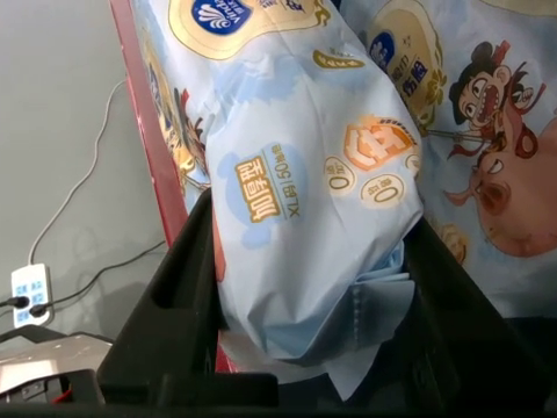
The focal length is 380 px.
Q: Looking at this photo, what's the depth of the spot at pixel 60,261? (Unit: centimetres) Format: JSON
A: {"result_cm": 105}
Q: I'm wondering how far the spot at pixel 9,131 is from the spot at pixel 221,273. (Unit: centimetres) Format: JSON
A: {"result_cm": 151}
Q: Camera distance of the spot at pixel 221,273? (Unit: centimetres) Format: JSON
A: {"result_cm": 9}
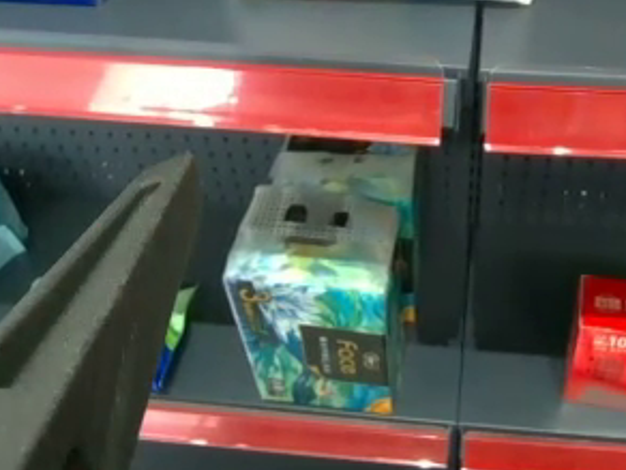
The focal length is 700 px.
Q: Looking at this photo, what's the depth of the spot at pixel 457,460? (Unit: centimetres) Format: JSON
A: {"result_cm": 69}
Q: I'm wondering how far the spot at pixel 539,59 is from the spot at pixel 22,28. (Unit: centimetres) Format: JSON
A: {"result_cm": 31}
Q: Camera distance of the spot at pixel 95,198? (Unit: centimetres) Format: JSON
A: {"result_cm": 91}
